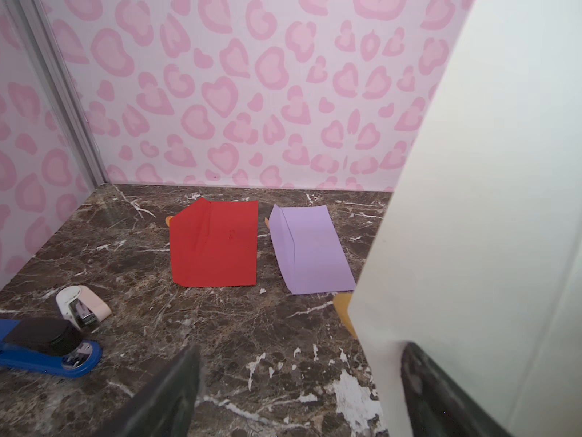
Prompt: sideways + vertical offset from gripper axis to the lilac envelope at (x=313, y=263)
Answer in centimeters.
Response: 2.5 cm to the right, 17.8 cm down.

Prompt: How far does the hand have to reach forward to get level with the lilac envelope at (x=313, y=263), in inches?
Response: 11.6 in.

